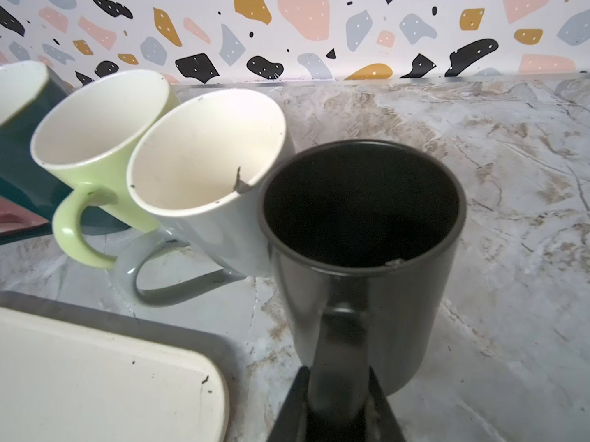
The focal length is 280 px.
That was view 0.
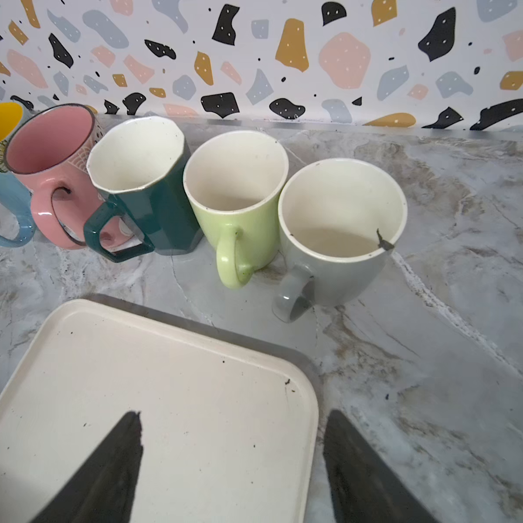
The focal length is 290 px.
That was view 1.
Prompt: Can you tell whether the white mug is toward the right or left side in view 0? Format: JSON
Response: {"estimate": "left"}

